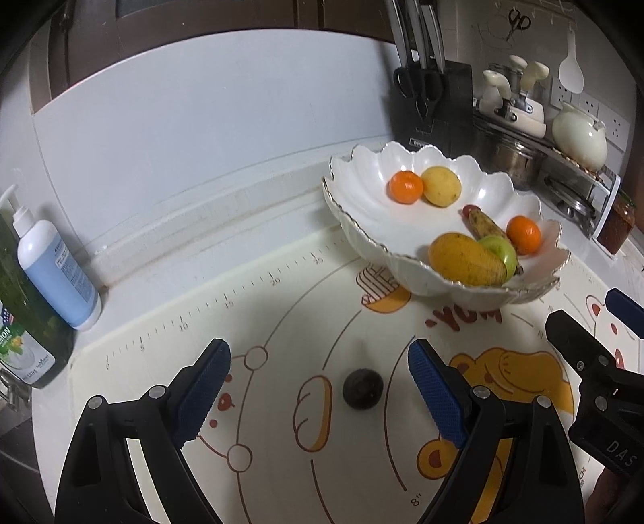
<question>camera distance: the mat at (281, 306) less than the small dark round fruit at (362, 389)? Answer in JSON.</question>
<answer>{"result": false}</answer>
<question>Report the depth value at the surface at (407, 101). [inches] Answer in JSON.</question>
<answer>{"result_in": 12.0}</answer>
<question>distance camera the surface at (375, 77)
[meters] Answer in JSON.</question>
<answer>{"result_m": 0.305}</answer>
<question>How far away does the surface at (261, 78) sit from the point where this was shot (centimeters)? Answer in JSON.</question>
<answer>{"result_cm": 22.6}</answer>
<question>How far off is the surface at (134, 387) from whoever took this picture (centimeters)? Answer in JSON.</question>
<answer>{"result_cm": 15.4}</answer>
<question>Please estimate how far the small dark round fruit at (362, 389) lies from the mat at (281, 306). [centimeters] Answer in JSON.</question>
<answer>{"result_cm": 10.5}</answer>
